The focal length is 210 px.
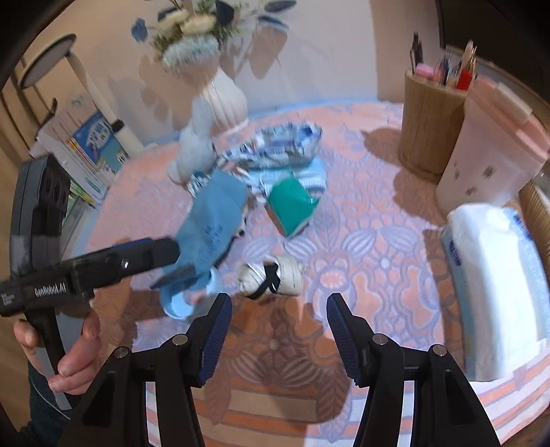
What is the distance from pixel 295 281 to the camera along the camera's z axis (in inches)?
6.47

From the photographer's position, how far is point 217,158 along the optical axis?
10.89 inches

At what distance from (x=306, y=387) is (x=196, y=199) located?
20.2cm

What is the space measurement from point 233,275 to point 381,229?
0.486ft

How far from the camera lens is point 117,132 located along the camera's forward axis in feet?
1.210

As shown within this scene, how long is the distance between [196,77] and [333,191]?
312 millimetres

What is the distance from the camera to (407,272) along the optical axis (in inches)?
6.14

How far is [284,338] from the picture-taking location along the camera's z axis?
15.9cm

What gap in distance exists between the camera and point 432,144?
0.159 meters

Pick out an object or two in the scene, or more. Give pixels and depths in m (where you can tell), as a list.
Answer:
- white tissue pack (498,285)
- pink lidded cup (492,147)
- teal packet (290,202): 0.189 m
- wooden pen holder (433,123): 0.140 m
- black band (272,275)

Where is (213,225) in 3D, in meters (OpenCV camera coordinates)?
(-0.057, -0.016, 0.182)

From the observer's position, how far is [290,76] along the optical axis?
1.073ft

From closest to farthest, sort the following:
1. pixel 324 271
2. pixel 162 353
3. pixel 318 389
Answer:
1. pixel 162 353
2. pixel 318 389
3. pixel 324 271

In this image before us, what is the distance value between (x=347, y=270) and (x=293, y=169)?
0.127 metres

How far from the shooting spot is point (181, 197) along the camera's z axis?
290mm

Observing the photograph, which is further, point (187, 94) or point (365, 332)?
point (187, 94)

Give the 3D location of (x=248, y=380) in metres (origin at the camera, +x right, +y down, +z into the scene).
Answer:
(-0.024, 0.112, 0.146)

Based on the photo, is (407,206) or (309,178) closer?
(407,206)
